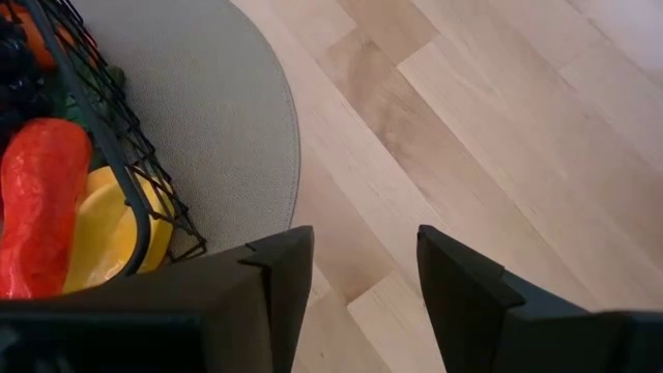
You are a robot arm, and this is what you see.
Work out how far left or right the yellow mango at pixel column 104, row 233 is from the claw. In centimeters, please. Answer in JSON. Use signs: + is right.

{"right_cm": -14.5}

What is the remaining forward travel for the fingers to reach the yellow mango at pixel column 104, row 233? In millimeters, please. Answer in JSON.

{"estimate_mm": 78}

